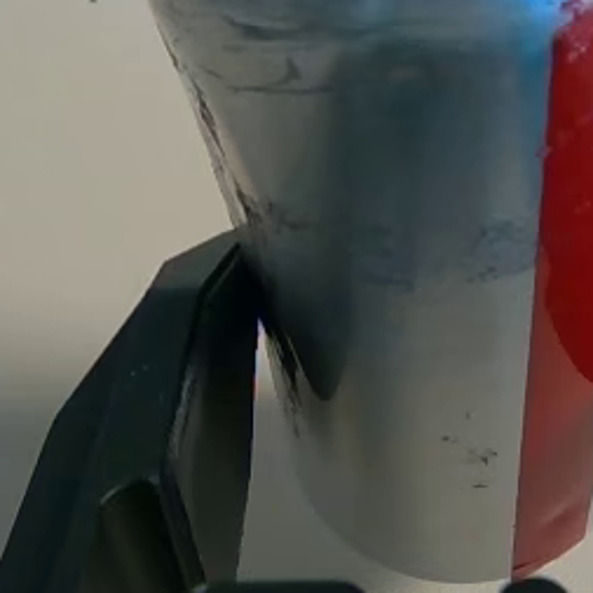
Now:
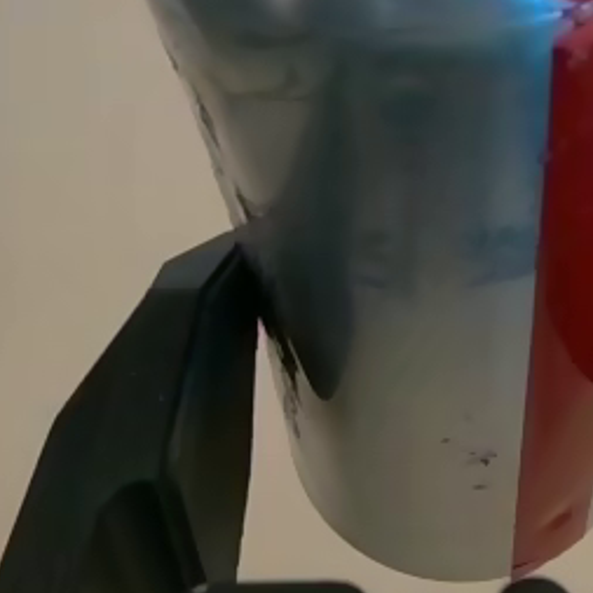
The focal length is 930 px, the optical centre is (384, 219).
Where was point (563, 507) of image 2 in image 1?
on the gripper
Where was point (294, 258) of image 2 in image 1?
on the gripper
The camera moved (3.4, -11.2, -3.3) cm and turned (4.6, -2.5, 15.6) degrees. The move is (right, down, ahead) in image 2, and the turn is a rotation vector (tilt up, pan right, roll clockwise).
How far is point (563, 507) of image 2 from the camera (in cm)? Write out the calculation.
In image 1: it moves with the camera, so can't triangulate
Estimated depth ≈ 11.6 cm
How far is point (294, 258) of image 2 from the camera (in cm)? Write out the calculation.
In image 1: it moves with the camera, so can't triangulate
Estimated depth ≈ 8.8 cm
